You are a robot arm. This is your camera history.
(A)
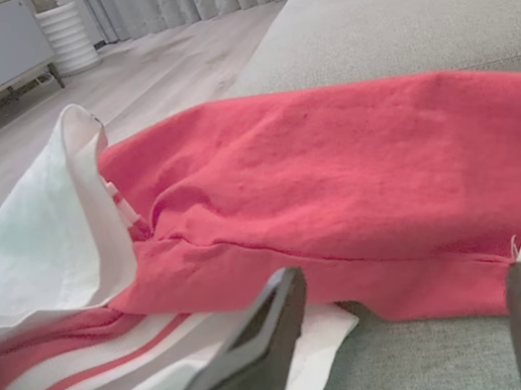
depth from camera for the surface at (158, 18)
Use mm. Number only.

3855

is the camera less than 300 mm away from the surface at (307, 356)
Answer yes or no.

yes

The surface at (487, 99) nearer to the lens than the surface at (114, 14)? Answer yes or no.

yes

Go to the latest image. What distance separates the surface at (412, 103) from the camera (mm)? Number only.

188

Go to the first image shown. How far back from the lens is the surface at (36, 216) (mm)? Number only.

211

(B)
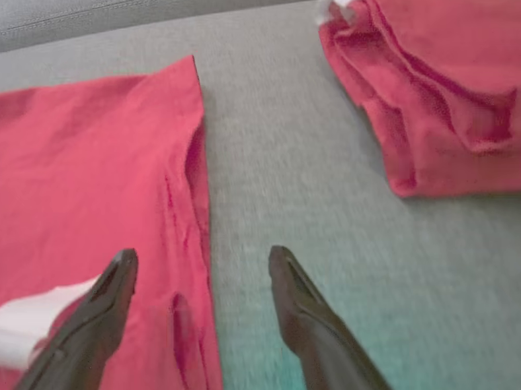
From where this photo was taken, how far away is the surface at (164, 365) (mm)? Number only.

92

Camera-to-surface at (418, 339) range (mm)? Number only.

117

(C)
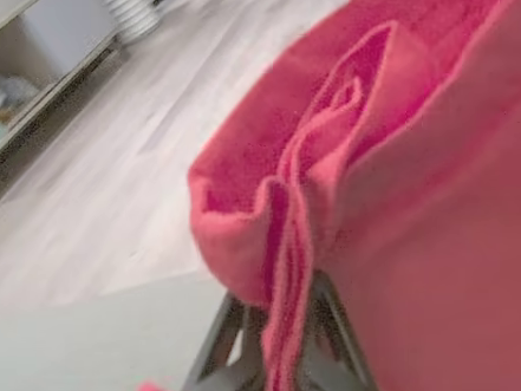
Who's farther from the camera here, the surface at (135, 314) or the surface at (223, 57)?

surface at (223, 57)

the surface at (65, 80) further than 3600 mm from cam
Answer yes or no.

no

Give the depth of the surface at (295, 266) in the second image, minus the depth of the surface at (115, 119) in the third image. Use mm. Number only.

-2235

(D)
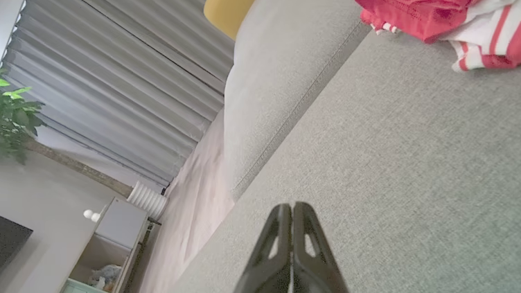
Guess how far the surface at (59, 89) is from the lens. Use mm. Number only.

3698

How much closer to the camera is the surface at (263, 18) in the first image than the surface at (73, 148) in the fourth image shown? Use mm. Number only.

703

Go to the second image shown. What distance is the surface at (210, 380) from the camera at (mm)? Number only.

100

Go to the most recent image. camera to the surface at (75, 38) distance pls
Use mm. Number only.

3514

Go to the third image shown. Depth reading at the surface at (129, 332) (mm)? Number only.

425

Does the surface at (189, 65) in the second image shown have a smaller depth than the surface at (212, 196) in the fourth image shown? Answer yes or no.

yes

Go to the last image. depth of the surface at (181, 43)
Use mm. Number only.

3557

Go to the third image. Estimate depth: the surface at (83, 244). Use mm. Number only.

1568

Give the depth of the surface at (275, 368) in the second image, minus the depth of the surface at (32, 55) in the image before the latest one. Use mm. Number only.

-2550

